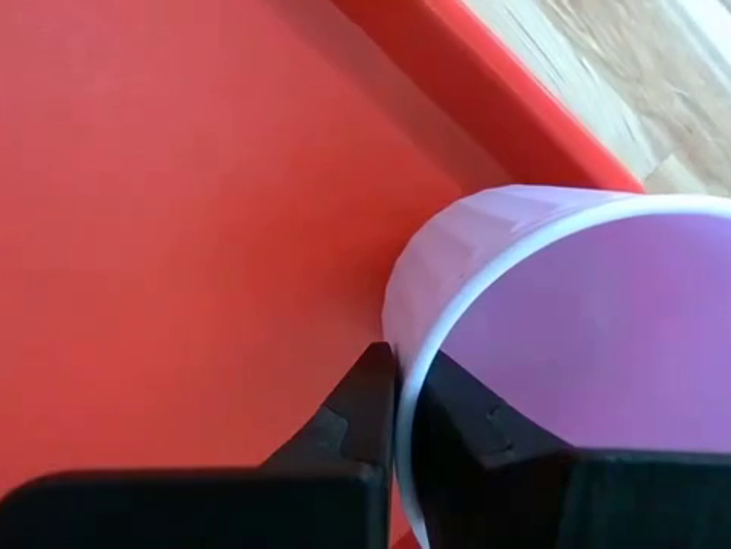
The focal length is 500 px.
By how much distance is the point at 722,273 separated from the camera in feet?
0.370

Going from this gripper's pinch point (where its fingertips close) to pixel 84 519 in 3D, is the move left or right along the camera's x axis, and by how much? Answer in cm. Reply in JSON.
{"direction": "left", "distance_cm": 2.7}

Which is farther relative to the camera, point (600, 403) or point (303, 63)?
point (303, 63)

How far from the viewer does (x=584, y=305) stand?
14.6cm

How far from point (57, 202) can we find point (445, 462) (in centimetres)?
17.0

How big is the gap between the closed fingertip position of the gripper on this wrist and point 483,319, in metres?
0.056

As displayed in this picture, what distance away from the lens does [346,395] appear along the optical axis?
0.077 meters

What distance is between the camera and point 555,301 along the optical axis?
150 mm

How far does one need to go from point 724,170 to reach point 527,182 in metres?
0.079

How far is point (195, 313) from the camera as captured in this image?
7.35 inches

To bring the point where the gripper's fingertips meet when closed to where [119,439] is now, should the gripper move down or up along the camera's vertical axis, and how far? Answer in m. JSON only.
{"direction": "down", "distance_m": 0.048}

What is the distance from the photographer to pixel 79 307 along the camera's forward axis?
18.3 cm

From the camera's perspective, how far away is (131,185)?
175 millimetres

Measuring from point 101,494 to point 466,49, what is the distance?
15.7cm

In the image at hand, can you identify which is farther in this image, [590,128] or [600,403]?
[590,128]

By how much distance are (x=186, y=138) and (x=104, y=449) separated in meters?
0.128

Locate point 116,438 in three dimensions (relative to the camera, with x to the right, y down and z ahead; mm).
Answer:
(-101, 66, 195)

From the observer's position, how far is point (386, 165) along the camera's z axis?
0.180 meters

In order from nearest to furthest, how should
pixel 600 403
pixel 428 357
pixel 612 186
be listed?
pixel 428 357, pixel 600 403, pixel 612 186

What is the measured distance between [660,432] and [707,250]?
0.156 ft

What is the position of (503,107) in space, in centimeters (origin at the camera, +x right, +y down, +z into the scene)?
(4.5, -5.5, 16.4)

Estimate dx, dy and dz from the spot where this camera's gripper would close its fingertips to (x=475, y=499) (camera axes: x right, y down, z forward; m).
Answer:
(0.007, 0.008, -0.050)

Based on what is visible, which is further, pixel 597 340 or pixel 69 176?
pixel 69 176

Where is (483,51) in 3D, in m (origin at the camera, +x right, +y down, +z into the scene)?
(0.037, -0.070, 0.156)

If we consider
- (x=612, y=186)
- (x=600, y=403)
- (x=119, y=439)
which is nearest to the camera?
(x=600, y=403)

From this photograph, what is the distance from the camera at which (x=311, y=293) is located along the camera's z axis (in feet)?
0.617

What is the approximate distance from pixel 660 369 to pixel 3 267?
0.218 meters
